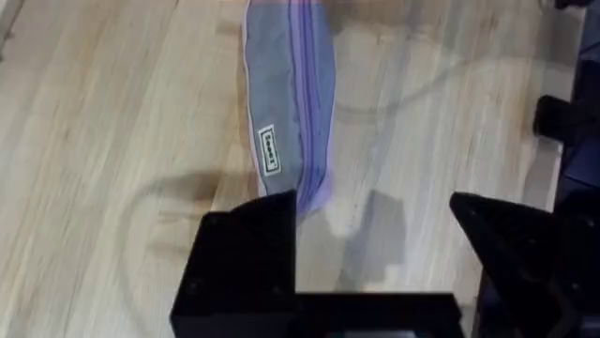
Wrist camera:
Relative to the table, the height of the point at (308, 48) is 9.2 cm.
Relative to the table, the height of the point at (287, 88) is 7.8 cm.
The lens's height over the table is 33.9 cm.
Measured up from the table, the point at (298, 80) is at 8.6 cm.
